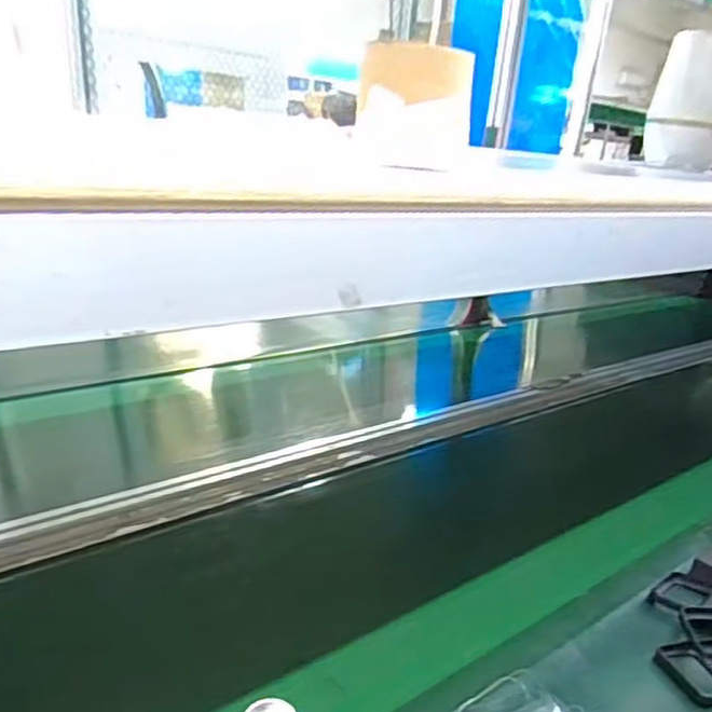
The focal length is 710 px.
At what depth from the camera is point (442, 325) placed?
1967 mm

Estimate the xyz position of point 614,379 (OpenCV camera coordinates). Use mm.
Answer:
(586, 75, 1621)

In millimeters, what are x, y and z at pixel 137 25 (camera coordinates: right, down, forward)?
(-605, -861, 2351)

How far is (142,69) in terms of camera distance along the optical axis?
93.72 inches

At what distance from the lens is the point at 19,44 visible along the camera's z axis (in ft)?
6.405

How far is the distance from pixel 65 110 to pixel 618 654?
1.756 meters

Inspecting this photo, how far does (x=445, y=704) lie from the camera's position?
0.549m

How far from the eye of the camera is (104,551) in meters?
0.789

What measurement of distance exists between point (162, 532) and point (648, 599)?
1.887 ft

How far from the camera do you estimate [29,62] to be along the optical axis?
1932 mm

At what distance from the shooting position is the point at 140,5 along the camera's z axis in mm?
2324

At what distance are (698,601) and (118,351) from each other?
53.89 inches

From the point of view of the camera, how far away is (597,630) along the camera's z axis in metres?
0.681

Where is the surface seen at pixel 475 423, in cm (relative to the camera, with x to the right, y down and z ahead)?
(21.5, 13.7, 127.2)

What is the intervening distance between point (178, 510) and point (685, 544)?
656 millimetres

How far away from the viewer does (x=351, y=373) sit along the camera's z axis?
2374 millimetres
